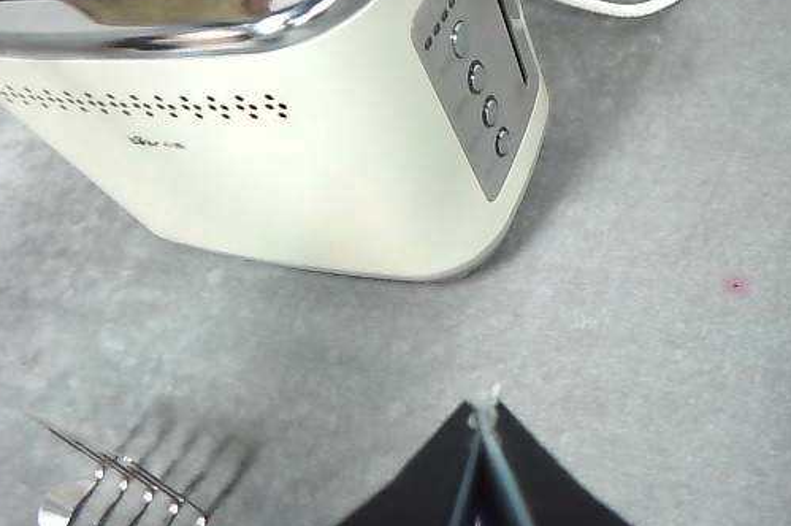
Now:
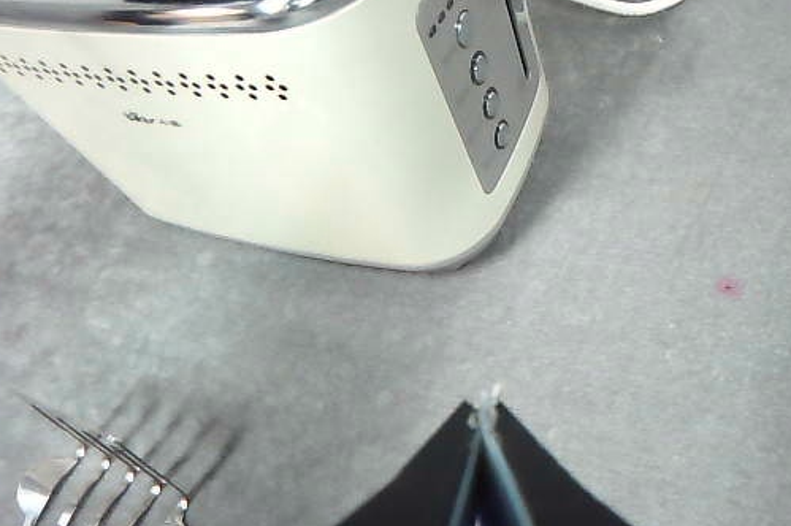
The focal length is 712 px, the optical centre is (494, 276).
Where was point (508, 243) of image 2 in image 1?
[513, 249]
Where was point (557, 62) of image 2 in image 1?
[556, 67]
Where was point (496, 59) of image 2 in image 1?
[494, 67]
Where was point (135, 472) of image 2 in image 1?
[153, 492]
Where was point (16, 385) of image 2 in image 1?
[34, 409]
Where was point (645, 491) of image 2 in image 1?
[660, 493]
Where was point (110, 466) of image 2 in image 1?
[128, 487]
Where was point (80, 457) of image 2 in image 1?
[98, 478]
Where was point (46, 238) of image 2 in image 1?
[59, 263]
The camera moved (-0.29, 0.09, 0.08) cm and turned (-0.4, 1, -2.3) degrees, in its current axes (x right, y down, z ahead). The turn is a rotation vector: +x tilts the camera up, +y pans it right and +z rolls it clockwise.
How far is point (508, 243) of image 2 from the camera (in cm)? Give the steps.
Match in image 1: (513, 249)
Lens distortion: small
With the camera's turn undone = (513, 249) rotated by (0.4, -1, 2.3) degrees = (502, 245)
Disparity in x = 502 - 508 = -6 px, too small to triangulate
Depth by eye: about 38.5 cm
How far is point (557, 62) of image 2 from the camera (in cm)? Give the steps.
Match in image 1: (556, 67)
Lens distortion: small
With the camera's turn undone = (556, 67) rotated by (0.4, -1, 2.3) degrees = (552, 64)
Disparity in x = 552 - 557 = -5 px, too small to triangulate
Depth by eye: about 44.7 cm
